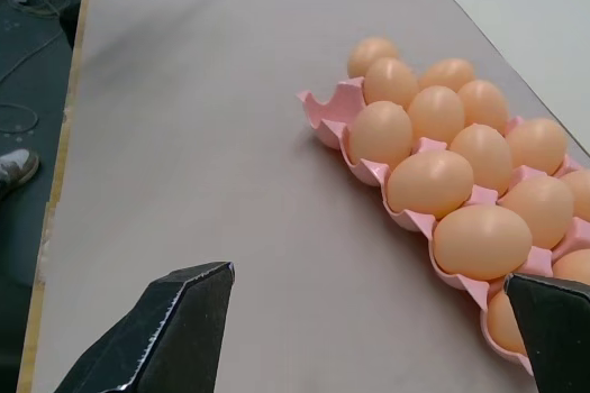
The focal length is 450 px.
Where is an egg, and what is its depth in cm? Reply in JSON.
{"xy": [480, 240], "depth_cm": 21.7}
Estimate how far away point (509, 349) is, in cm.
20.9
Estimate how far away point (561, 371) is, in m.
0.081
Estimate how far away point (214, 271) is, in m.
0.092
